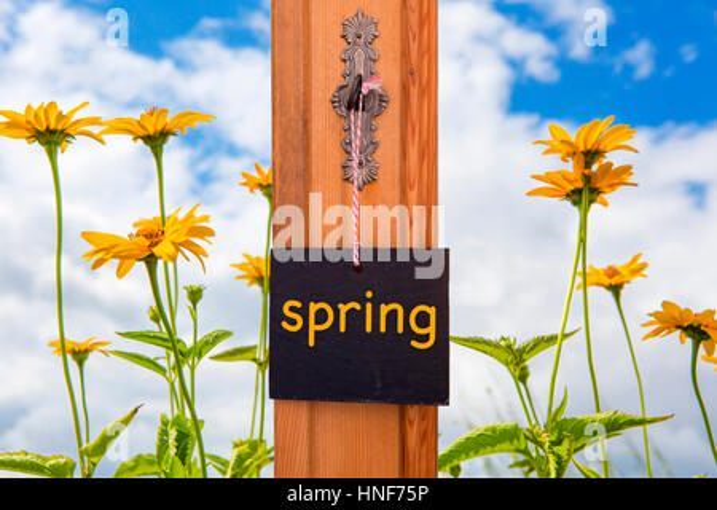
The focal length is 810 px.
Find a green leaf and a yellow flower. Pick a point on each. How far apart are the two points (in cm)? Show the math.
Green leaf: at (598, 426), depth ≈ 44.9 cm
Yellow flower: at (152, 241), depth ≈ 45.8 cm
Gap across the image ≈ 27.1 cm
Depth gap = 45.8 − 44.9 = 0.9 cm
Distance = √(gap across the image² + depth gap²) = √(27.1² + 0.9²) = 27.1 cm
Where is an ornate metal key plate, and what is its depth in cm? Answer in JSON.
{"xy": [372, 101], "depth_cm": 46.0}
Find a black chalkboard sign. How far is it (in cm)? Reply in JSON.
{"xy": [359, 325], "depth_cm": 44.7}
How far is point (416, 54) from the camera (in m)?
0.457
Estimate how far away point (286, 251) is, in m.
0.458
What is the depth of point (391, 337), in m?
0.445
